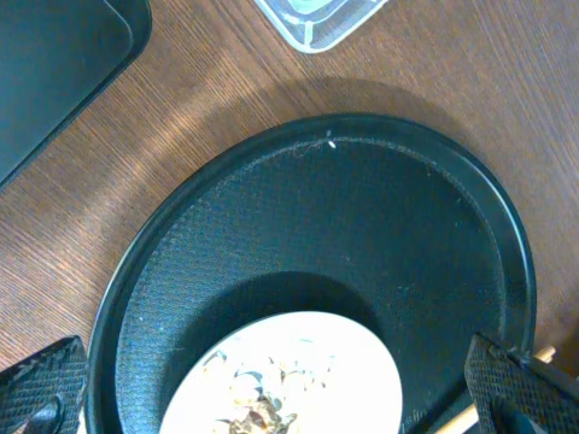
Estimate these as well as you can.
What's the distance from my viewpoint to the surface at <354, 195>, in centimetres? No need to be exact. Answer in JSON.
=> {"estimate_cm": 29}
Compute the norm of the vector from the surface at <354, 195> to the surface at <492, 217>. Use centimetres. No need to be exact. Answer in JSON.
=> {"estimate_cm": 13}
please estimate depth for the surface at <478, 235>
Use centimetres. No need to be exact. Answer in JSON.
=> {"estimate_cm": 34}
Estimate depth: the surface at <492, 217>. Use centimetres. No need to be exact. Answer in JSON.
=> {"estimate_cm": 33}
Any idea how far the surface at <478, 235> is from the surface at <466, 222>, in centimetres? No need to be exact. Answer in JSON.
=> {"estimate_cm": 2}
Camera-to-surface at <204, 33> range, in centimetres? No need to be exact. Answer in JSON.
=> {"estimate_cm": 24}
